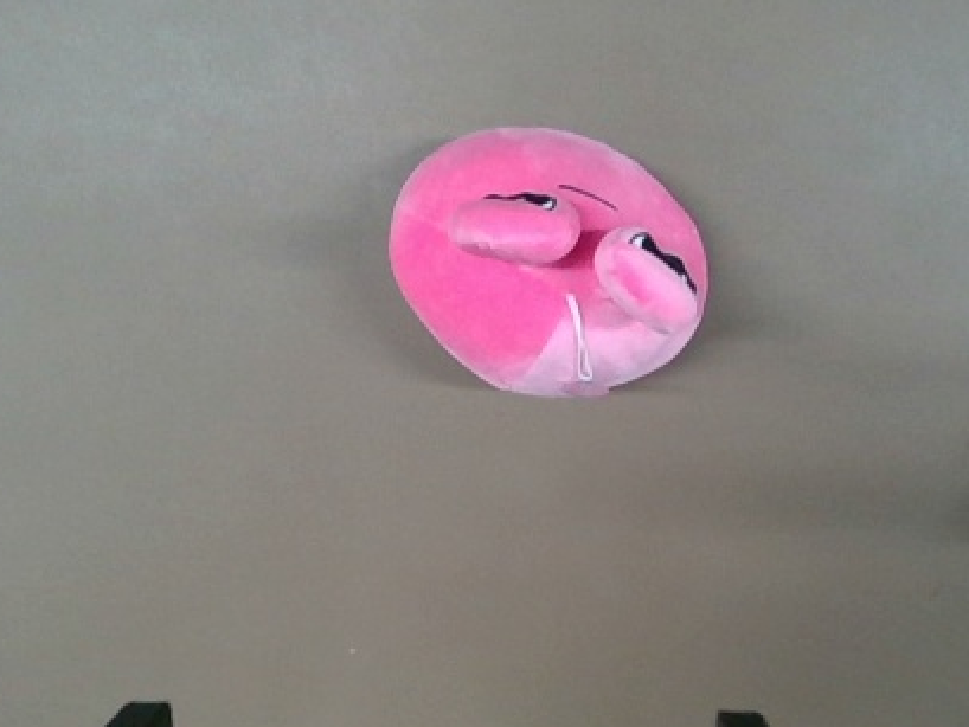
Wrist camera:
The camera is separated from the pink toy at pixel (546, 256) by 43 cm.
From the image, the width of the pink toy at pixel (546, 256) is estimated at 17 cm.
